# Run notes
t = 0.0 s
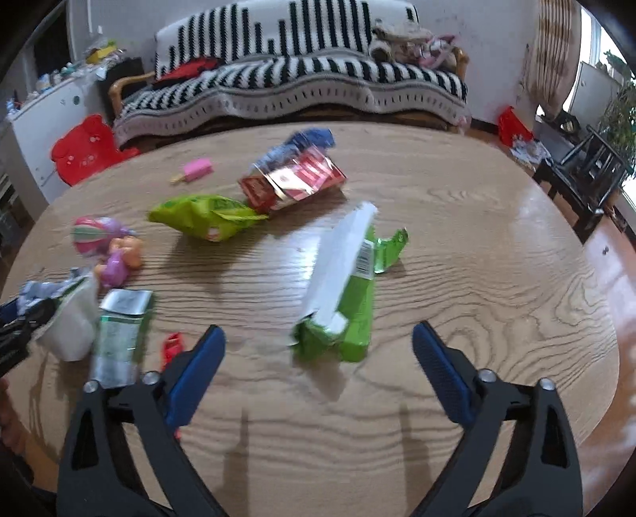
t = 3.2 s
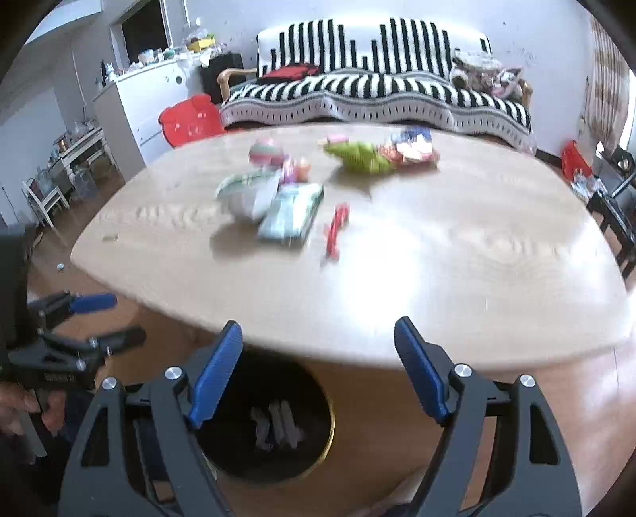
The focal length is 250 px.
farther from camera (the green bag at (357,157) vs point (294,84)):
point (294,84)
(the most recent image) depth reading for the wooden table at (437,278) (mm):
219
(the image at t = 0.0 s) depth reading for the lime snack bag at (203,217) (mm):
165
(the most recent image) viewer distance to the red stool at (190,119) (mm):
996
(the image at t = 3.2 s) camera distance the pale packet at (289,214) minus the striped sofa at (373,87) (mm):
-600
